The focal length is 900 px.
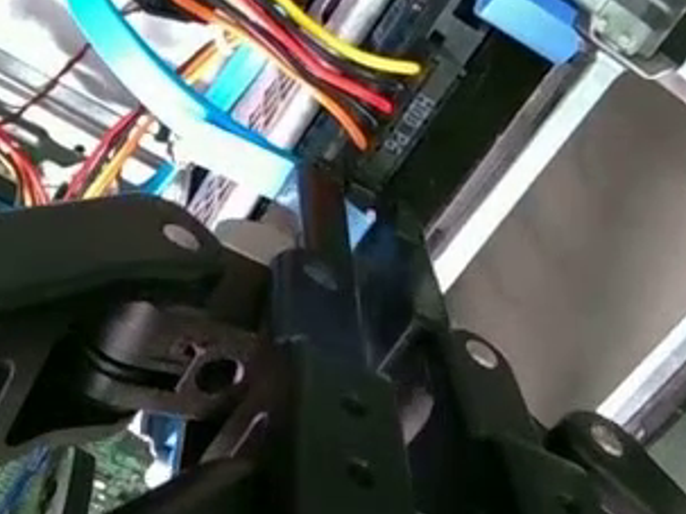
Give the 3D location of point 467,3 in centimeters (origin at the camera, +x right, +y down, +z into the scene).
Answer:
(2.0, -4.1, 14.9)

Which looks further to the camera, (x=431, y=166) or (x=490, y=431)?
(x=431, y=166)

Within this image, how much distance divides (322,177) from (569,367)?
4.22 inches

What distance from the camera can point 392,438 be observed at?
3.56 inches

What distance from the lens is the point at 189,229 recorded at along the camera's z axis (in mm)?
113

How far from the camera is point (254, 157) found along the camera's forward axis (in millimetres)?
149

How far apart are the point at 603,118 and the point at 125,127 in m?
0.14

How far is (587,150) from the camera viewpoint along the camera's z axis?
268 millimetres

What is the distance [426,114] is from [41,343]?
84mm

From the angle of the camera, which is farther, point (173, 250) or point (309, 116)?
point (309, 116)

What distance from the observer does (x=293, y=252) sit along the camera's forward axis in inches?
4.72

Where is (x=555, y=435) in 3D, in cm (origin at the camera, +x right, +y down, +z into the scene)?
(2.8, 2.4, 12.1)

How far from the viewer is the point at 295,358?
3.78 inches

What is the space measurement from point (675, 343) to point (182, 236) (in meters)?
0.10

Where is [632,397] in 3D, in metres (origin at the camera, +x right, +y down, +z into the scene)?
(0.054, 0.027, 0.171)

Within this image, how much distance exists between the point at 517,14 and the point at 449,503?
0.08 m

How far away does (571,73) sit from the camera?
15.6 cm

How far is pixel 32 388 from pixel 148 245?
0.02m

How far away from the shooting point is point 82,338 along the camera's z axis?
0.10 meters

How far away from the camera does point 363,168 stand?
0.527 feet

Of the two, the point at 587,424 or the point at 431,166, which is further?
the point at 431,166
